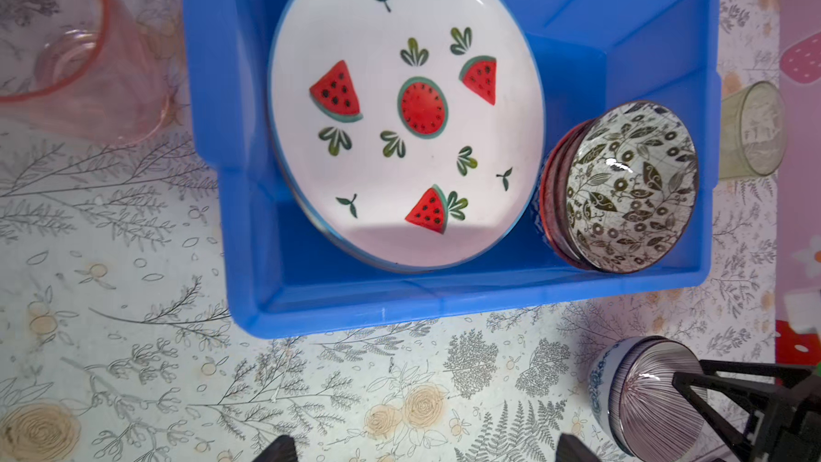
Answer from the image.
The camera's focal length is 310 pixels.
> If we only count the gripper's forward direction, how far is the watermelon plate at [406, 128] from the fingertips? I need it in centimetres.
Estimated 19.1 centimetres.
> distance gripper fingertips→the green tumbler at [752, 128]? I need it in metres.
It's 0.405 metres.
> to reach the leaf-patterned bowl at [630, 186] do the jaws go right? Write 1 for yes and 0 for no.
1
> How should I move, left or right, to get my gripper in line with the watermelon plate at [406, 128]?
Left for the watermelon plate at [406, 128].
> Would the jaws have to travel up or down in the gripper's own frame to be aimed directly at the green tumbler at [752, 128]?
For pointing at the green tumbler at [752, 128], the required vertical shift in the gripper's own frame is up.
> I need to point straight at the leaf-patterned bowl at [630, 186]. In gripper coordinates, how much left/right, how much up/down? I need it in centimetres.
The gripper should go 18.5 centimetres right and 3.0 centimetres up.
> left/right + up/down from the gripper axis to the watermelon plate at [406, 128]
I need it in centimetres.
To center the watermelon plate at [406, 128] on the tool axis, the gripper moves 1.4 centimetres left and 7.5 centimetres up.
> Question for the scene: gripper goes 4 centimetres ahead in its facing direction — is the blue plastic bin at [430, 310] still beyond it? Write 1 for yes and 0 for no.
1
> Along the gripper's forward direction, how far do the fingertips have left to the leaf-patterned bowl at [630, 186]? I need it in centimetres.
Still 21.9 centimetres.
